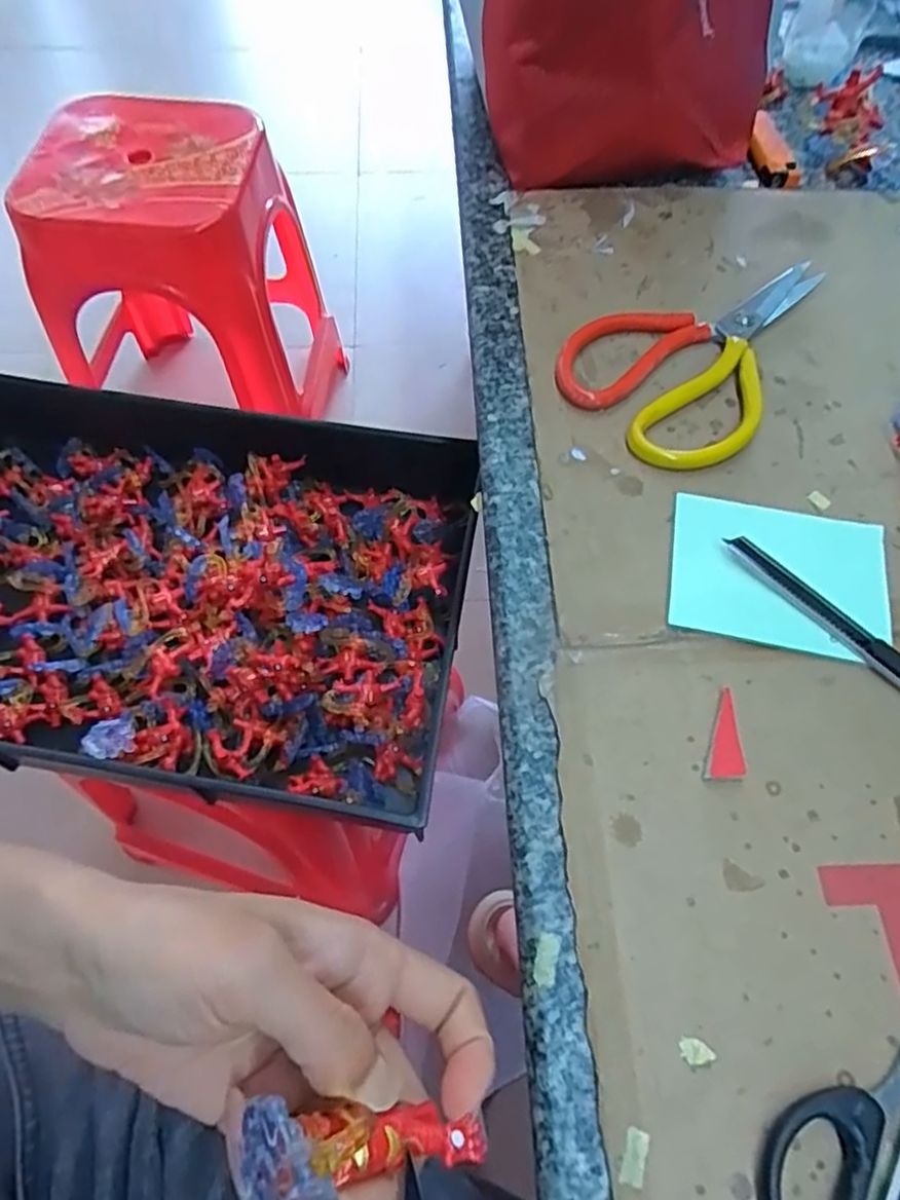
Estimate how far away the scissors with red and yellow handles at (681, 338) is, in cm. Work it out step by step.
Opposite edges: (559, 350), (822, 279)
Real span ≈ 15.5 cm
Span in the image = √((822 − 559)² + (350 − 279)²) = 272 px
Focal length ≈ 690 px
Distance = focal length × real span ÷ span in the image = 690 × 15.5 ÷ 272 = 39.3 cm
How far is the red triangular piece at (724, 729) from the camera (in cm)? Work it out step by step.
Opposite edges: (729, 687), (716, 781)
Real span ≈ 4.0 cm
Span in the image = √((729 − 716)² + (781 − 687)²) = 95 px
Distance = focal length × real span ÷ span in the image = 690 × 4.0 ÷ 95 = 29.1 cm
